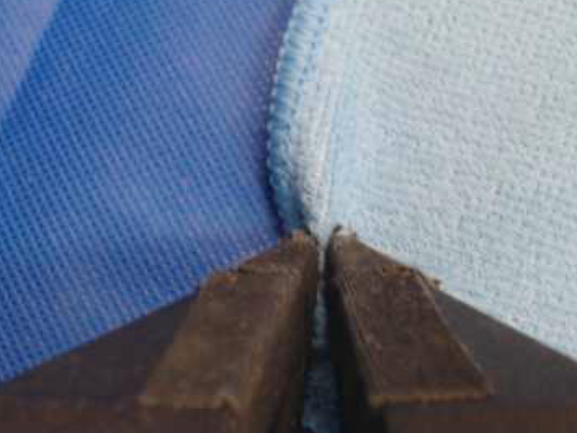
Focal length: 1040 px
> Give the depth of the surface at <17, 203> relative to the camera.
about 6.2 in
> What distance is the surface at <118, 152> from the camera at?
about 6.3 in
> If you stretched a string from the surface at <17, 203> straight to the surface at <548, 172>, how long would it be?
about 3.3 in
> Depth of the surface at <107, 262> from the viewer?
about 6.1 in
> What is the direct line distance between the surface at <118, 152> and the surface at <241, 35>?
about 1.1 in
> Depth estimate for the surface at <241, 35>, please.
about 6.6 in
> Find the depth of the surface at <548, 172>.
about 6.6 in
